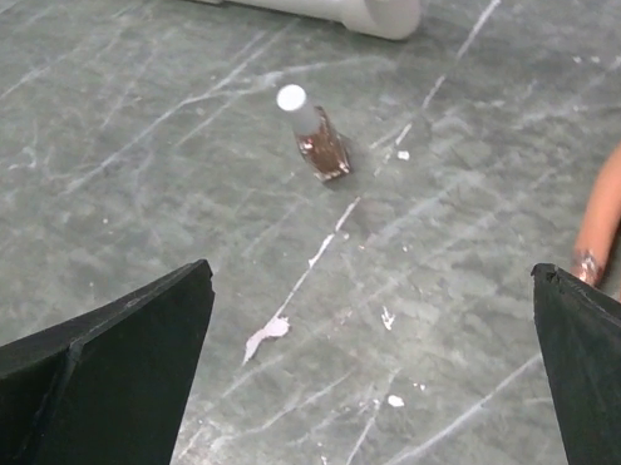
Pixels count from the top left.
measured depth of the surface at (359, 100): 0.35m
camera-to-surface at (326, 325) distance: 0.31m
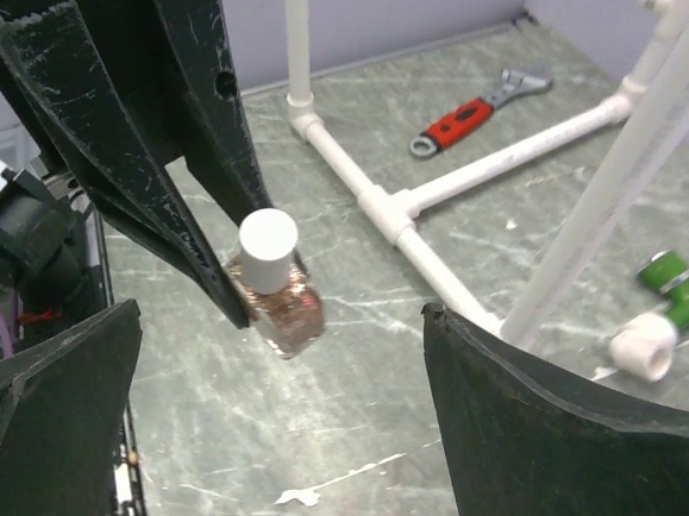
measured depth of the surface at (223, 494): 0.42m
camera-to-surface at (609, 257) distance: 0.57m
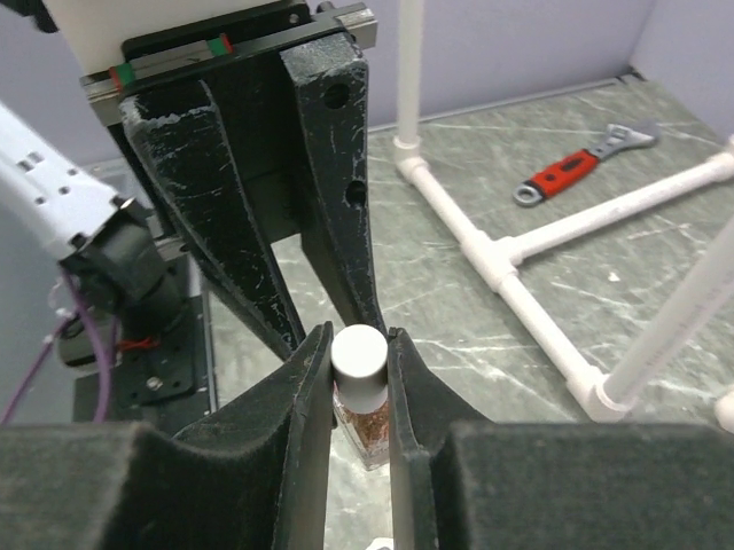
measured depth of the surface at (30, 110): 0.63m
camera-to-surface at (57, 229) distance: 0.39m
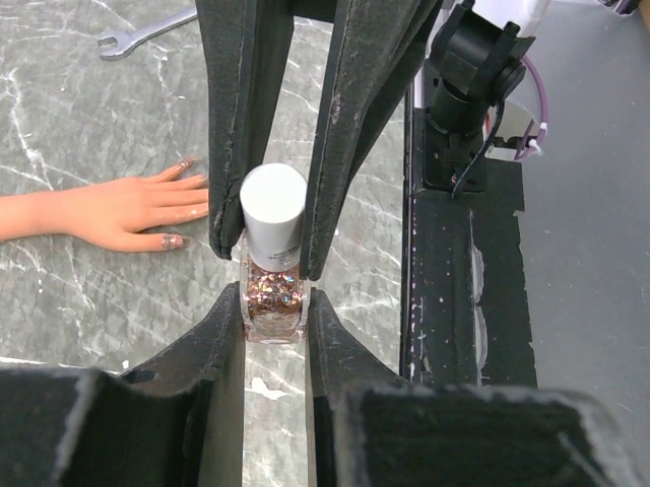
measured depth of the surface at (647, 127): 0.56m
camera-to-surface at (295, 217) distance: 0.10m
